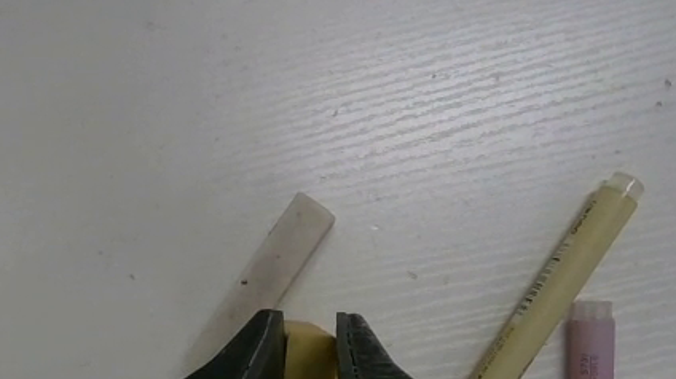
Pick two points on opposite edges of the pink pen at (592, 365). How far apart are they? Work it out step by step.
Actual size ≈ 1.2 cm
Edges: (568, 365), (613, 365)
Apparent size = 613 − 568 = 45 px
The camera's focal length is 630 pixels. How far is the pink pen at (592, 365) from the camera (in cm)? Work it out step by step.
Distance from the camera = focal length × actual size ÷ apparent size = 630 × 1.2 ÷ 45 = 16.8 cm
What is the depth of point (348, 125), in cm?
18.2
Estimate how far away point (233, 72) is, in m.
0.182
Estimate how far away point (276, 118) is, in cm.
18.2
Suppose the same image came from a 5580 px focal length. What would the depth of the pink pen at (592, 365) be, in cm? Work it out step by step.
Distance from the camera = focal length × actual size ÷ apparent size = 5580 × 1.2 ÷ 45 = 148.8 cm
